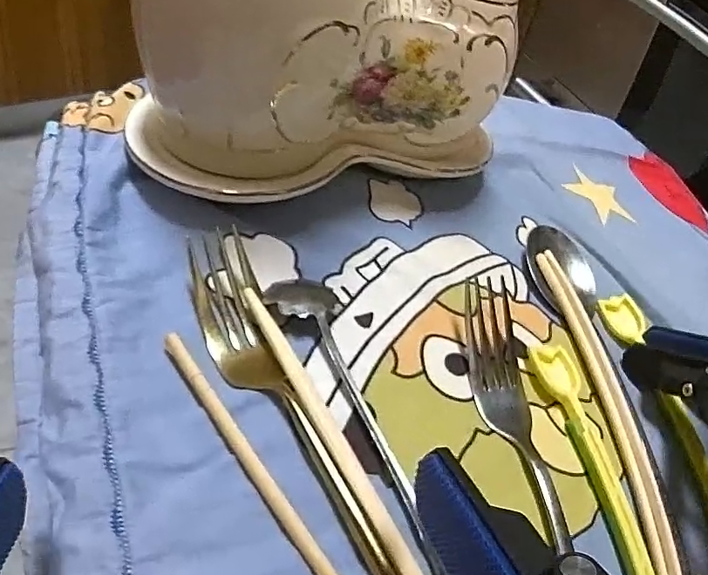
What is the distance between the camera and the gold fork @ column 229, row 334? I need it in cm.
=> 18.1 cm
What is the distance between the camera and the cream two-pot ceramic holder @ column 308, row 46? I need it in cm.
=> 16.5 cm
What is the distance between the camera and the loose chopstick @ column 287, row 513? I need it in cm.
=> 14.2 cm
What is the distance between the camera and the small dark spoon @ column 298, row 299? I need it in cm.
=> 19.6 cm
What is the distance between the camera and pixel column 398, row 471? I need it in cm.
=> 16.4 cm
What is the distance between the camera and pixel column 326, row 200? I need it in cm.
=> 24.4 cm
